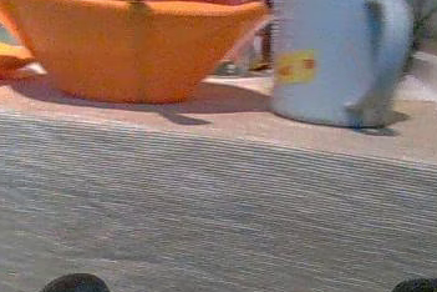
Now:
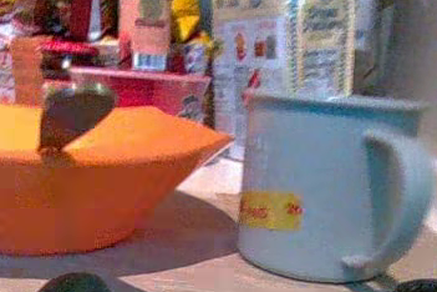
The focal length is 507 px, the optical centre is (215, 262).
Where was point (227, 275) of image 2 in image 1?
[259, 117]
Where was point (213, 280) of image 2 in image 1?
[246, 119]
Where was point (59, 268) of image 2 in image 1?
[134, 108]
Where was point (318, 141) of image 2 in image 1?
[329, 6]
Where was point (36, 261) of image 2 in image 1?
[118, 104]
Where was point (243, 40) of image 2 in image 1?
out of view
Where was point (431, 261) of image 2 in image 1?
[428, 123]
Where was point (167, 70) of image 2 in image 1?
out of view
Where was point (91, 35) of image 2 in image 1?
out of view
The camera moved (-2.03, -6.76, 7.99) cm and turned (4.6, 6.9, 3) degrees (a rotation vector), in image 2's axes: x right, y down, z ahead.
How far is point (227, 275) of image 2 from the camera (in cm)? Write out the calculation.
In image 1: (259, 117)
Lens distortion: small
With the camera's turn undone = (259, 117) rotated by (-4.6, -6.9, -3) degrees = (191, 160)
Disparity in y = 160 − 275 = -115 px
Pixels from centre = 160 − 262 = -102 px
Depth = (focal length × move down − pixels from centre × move ahead) ÷ disparity = (507 × (-6.76) − (-102) × 7.99) ÷ (-115) = (-3427.32 − (-814.98)) ÷ (-115) = -2612.34 ÷ (-115) = 22.7 cm
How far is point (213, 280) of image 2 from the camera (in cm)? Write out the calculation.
In image 1: (246, 119)
Lens distortion: small
With the camera's turn undone = (246, 119) rotated by (-4.6, -6.9, -3) degrees = (179, 162)
Disparity in y = 162 − 280 = -118 px
Pixels from centre = 162 − 262 = -100 px
Depth = (focal length × move down − pixels from centre × move ahead) ÷ disparity = (507 × (-6.76) − (-100) × 7.99) ÷ (-118) = (-3427.32 − (-799)) ÷ (-118) = -2628.32 ÷ (-118) = 22.3 cm
